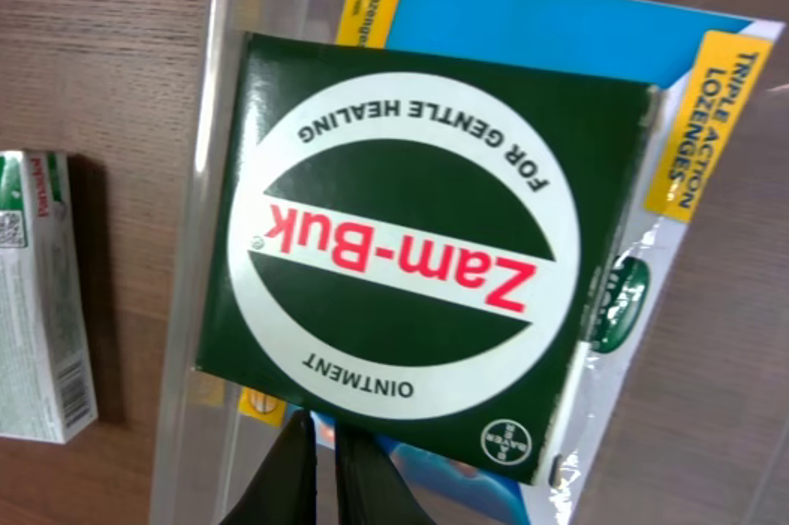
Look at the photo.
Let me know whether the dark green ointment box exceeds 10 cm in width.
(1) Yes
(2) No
(2)
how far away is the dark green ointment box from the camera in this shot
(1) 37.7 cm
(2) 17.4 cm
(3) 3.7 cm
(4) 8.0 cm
(4)
